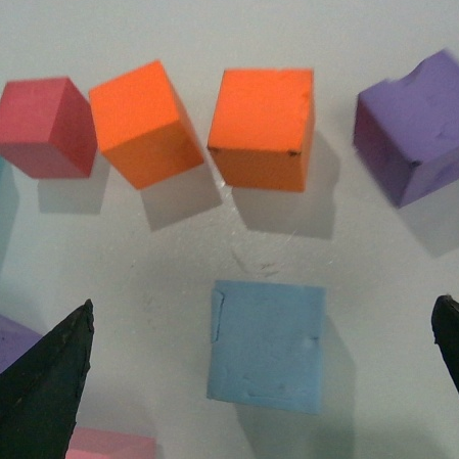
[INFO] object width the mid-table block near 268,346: 5.5 cm.
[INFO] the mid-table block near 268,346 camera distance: 20.4 cm.
